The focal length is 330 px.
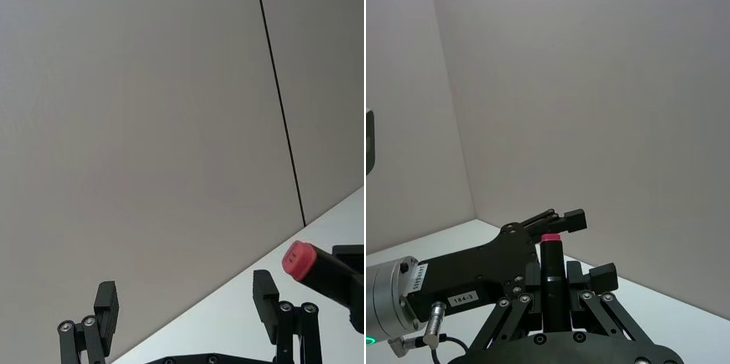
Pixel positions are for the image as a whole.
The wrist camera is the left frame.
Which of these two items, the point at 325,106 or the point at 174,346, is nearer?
the point at 174,346

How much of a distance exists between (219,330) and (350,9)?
509 mm

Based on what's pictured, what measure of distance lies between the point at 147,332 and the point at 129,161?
20.5 centimetres

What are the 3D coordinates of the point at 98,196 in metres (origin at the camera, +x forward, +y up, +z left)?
(0.341, -0.015, 0.086)

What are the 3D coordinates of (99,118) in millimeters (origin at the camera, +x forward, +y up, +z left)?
(331, 64, 83)

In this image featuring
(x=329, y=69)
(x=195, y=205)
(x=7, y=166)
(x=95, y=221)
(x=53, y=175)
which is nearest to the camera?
(x=7, y=166)

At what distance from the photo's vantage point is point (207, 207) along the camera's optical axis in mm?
418

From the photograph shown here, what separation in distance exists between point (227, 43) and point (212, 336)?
343 mm

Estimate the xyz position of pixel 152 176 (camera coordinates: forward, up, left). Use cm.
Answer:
(37.1, 0.6, 3.3)

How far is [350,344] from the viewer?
31.1cm

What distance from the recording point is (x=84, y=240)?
0.34 m

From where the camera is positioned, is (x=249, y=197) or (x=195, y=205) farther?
(x=249, y=197)

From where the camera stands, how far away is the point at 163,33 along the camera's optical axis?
35.6cm

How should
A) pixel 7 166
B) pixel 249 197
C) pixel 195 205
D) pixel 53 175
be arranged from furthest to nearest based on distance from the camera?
1. pixel 249 197
2. pixel 195 205
3. pixel 53 175
4. pixel 7 166

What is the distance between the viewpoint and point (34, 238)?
0.31 m

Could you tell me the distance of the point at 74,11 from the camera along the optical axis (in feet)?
1.00

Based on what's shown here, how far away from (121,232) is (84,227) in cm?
4.3

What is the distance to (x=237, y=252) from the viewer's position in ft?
1.49

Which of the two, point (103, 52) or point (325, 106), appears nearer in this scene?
point (103, 52)

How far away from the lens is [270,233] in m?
0.48

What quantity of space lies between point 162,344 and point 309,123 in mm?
368

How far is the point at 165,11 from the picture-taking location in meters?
0.35

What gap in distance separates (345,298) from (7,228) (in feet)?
0.91
